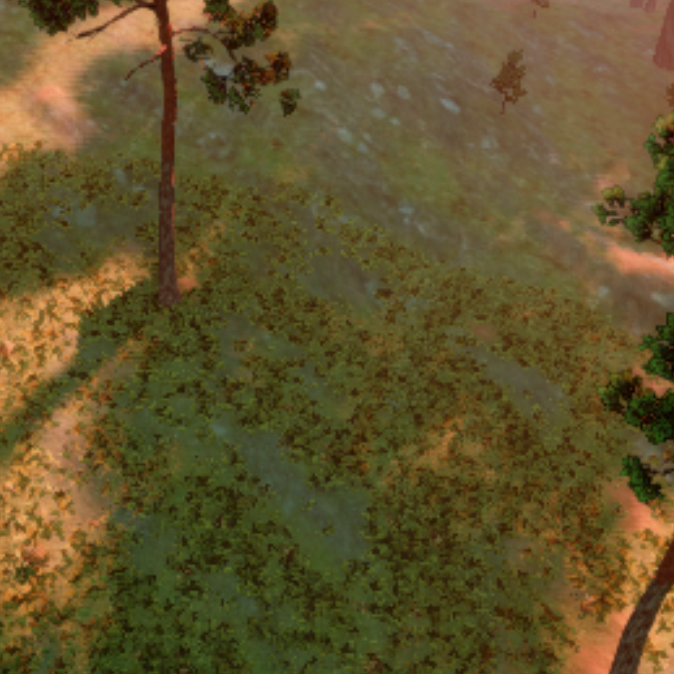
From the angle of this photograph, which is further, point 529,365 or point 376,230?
point 376,230

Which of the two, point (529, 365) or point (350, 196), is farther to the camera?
point (350, 196)

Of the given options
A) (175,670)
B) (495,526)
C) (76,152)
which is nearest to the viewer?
(175,670)

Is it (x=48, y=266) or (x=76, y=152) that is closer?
(x=48, y=266)

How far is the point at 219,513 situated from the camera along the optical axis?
2784 centimetres

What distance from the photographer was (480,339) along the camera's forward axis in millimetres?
35817

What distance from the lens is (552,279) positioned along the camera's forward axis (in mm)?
39322

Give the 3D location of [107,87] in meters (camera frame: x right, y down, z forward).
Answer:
(-11.60, -12.68, 41.00)

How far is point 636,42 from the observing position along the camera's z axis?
61098mm

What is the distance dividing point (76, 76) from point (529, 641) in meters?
32.8

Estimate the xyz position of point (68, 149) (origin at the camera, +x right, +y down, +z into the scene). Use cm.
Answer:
(-1238, -870, 3747)

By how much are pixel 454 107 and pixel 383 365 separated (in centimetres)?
1959

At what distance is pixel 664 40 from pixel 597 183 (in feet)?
63.0

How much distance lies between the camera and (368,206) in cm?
4036

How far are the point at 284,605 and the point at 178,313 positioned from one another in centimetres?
1200

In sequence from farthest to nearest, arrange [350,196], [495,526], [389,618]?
[350,196], [495,526], [389,618]

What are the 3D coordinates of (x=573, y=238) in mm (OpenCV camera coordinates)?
(11539, -4959, 41158)

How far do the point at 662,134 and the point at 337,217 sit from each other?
2357 centimetres

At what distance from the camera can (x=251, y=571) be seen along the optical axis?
2667 cm

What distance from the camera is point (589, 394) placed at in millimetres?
34878

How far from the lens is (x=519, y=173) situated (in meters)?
45.1

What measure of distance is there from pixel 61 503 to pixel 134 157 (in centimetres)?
1806

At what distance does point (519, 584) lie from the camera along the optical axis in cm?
2833
